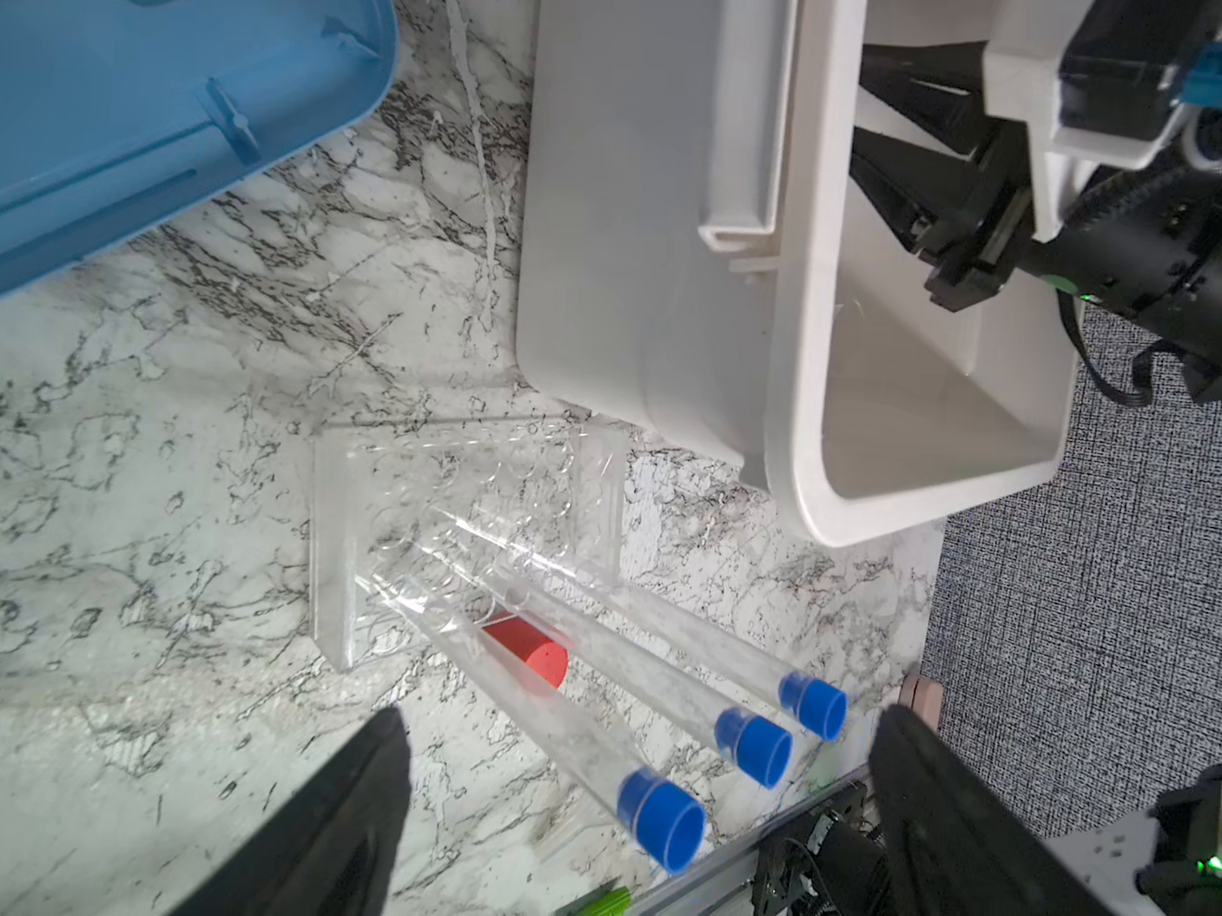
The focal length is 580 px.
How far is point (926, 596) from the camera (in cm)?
72.2
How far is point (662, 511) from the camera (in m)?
0.368
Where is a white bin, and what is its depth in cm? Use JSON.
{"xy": [727, 310], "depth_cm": 16.6}
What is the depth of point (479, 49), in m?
0.251
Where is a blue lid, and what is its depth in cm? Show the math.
Pixel: (663, 816)
Edge pixels: (638, 841), (685, 793)
Apparent size = sqrt((685 - 638)**2 + (841 - 793)**2) = 67 px
Physical size ~ 1.5 cm
Distance from the camera = focal length * physical size / apparent size = 580 * 1.5 / 67 = 13.0 cm
